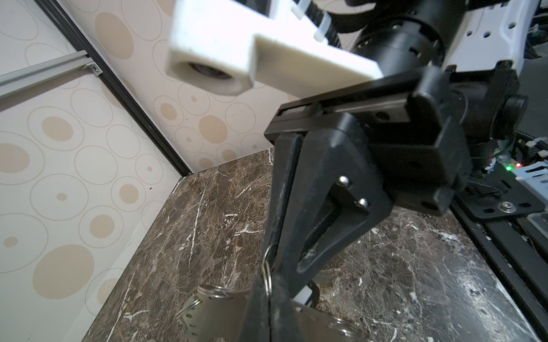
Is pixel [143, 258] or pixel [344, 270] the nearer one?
pixel [344, 270]
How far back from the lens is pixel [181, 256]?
roughly 0.45m
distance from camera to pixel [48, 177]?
roughly 0.44m
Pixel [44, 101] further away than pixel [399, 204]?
yes
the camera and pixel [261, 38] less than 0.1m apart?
yes
